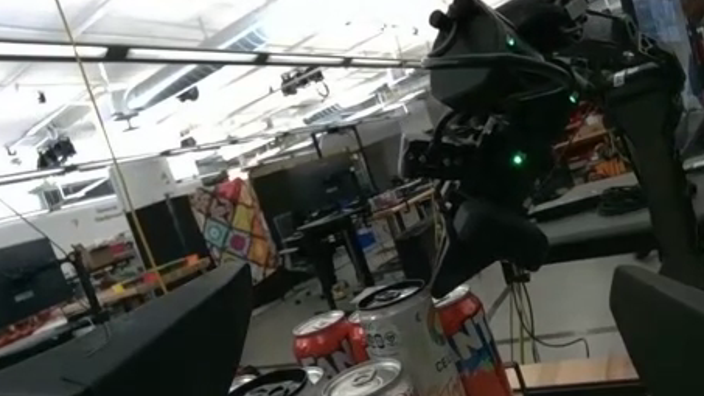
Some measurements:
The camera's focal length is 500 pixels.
Question: How far back from the lens is the spot at x=111, y=382?
Answer: around 6.3 cm

Question: How far back from the lens is the spot at x=311, y=117?
Answer: around 541.7 cm

Question: How far back from the lens is the spot at x=620, y=371?
Answer: around 68.5 cm

Question: How far back from the lens is the spot at x=73, y=165?
Answer: around 529.2 cm

Question: How far back from the lens is the spot at x=3, y=334?
Answer: around 277.5 cm

Question: How far back from the lens is the spot at x=448, y=131?
Answer: around 38.4 cm

